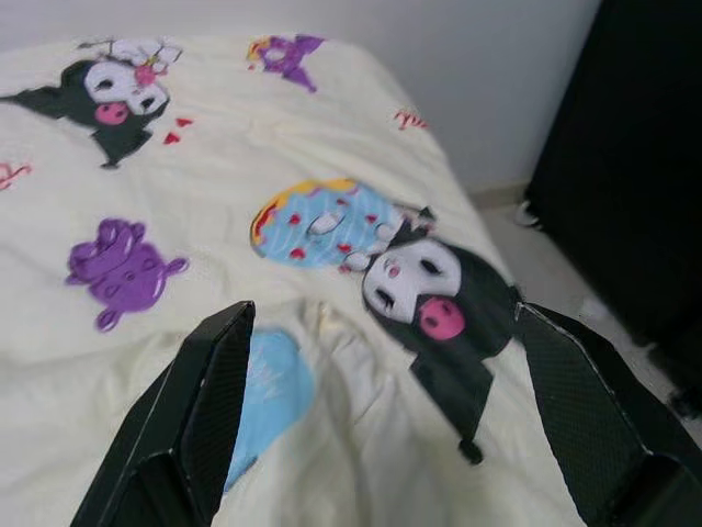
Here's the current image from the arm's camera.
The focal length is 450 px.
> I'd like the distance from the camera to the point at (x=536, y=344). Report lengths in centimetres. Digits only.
10.3
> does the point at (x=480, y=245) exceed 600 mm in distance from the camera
Nope.
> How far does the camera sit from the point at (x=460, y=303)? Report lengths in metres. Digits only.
0.406
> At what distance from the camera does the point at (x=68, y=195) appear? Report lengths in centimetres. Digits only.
48.3
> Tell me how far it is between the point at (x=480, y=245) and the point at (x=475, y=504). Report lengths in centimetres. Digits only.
24.5
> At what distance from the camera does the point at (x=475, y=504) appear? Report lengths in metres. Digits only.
0.298
